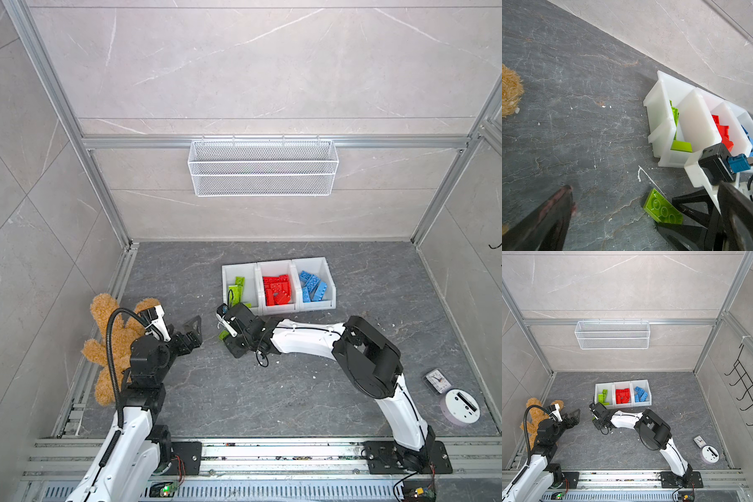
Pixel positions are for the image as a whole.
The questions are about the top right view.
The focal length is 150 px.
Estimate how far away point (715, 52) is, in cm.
56.7
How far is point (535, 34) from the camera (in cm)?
30.9
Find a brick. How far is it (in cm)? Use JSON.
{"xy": [663, 209], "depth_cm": 23.3}
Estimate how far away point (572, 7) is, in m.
0.441
